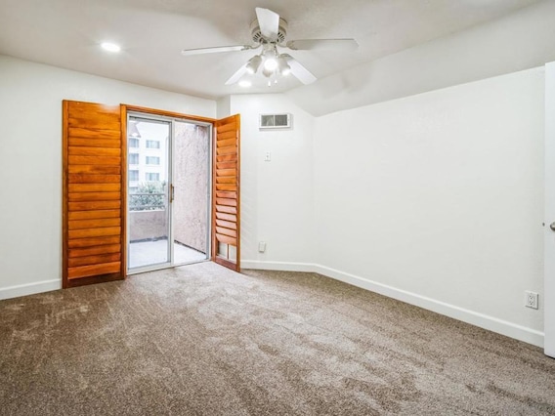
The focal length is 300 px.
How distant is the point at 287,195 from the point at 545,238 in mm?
2630

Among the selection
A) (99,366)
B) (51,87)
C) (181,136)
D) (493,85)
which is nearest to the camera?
(99,366)

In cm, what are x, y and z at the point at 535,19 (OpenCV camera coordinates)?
(172, -126, 209)

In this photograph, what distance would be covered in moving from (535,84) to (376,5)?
1.36m

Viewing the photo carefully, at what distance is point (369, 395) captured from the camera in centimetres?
170

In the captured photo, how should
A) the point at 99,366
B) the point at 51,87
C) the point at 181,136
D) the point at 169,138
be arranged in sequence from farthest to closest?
1. the point at 181,136
2. the point at 169,138
3. the point at 51,87
4. the point at 99,366

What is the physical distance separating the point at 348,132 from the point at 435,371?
261 cm

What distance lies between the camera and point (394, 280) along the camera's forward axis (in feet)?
10.7

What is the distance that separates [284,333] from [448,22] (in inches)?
105

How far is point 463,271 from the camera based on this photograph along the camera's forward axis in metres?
2.73

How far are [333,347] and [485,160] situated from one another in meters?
1.98

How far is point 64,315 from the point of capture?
8.46ft

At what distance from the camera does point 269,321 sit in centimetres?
259

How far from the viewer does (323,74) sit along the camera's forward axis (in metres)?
3.33

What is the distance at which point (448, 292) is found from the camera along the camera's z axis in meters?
2.83

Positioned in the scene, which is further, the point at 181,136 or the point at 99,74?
the point at 181,136

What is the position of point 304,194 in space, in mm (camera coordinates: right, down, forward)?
(360, -181, 4115)

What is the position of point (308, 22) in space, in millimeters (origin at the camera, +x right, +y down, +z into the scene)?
(230, -1406, 2292)

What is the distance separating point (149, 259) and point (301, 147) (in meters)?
2.83

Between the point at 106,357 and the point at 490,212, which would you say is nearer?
the point at 106,357

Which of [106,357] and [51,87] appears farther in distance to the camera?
[51,87]

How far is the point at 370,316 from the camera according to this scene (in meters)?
2.76

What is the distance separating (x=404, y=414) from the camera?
5.15 feet
